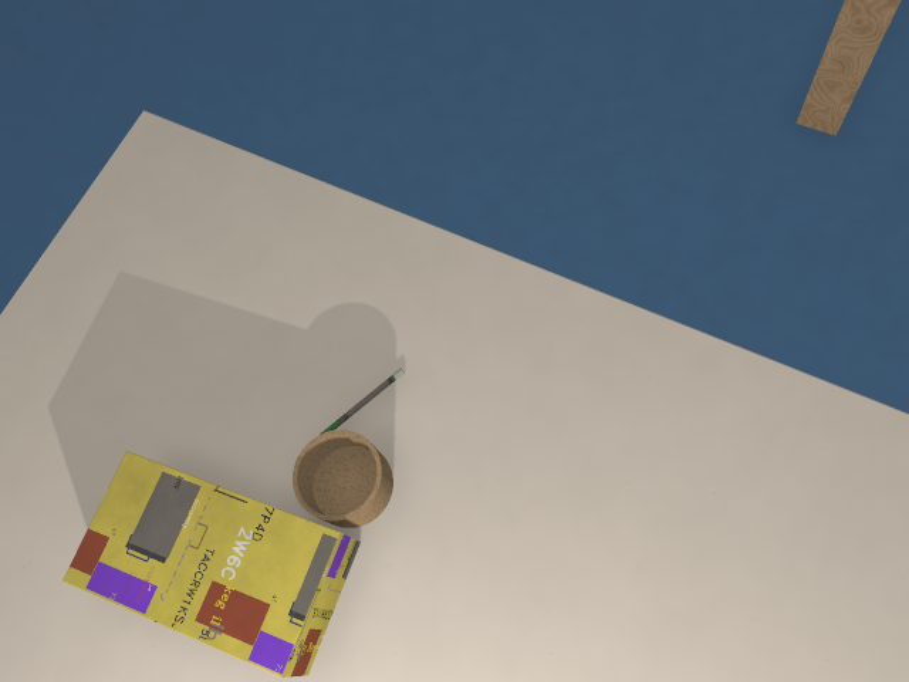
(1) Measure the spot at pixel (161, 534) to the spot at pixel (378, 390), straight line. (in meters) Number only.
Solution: 0.27
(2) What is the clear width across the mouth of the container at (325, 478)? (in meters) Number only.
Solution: 0.08
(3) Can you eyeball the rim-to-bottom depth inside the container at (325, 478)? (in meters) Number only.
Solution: 0.05
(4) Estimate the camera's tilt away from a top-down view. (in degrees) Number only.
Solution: 22
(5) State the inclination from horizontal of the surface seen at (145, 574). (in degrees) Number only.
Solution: 0
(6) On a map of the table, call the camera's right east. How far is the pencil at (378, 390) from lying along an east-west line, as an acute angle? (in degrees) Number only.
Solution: 39
